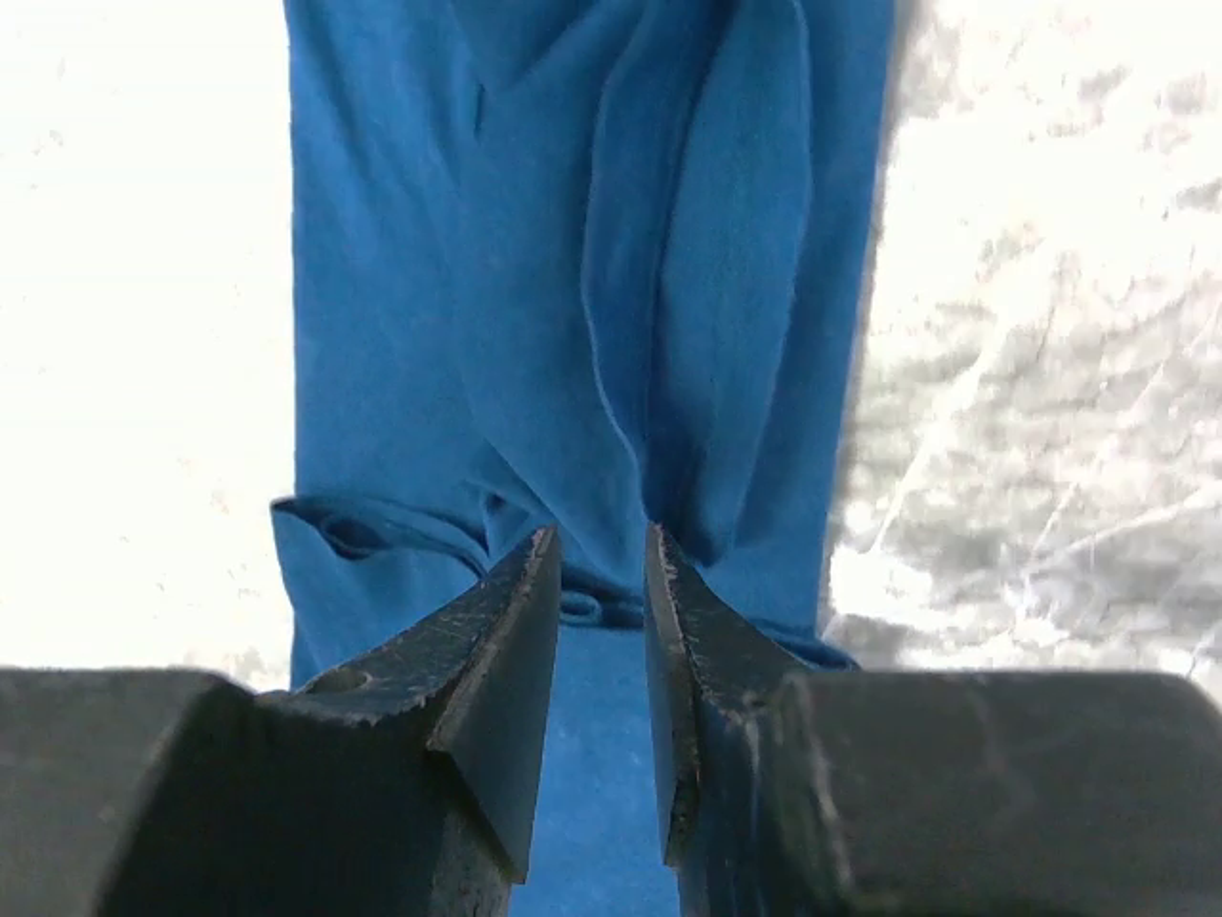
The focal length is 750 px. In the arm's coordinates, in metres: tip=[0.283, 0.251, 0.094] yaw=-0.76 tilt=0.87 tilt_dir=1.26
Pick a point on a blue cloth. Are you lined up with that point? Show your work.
Blue cloth: at (583, 214)
Where the gripper would land if lowered straight down: (709, 501)
Gap right in the image ≈ -0.029 m
Gap up in the image ≈ 0.074 m
Image right, in the arm's axes = (cos(yaw), sin(yaw)) = (cos(-0.76), sin(-0.76)) = (0.725, -0.689)
Image up, in the arm's axes = (-sin(yaw), cos(yaw)) = (0.689, 0.725)
Move = gap right · image right + gap up · image up = -0.029 · (0.725, -0.689) + 0.074 · (0.689, 0.725) = (0.030, 0.074) m
Target = tip + move = (0.283, 0.251) + (0.030, 0.074) = (0.313, 0.325) m
Distance to move = √(0.030² + 0.074²) = 0.080 m
Lined up (within 0.02 m)? 0.080 ≥ 0.02, so no
